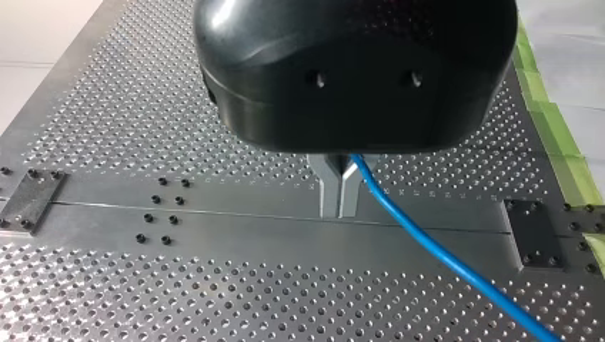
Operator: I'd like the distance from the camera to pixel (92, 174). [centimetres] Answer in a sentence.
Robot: The distance between the lens and pixel (92, 174) is 58.2 cm.
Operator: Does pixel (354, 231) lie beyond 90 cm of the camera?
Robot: no
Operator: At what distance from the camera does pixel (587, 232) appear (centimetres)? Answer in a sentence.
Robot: Pixel (587, 232) sits 53.7 cm from the camera.
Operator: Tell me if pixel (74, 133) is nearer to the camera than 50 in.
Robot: yes
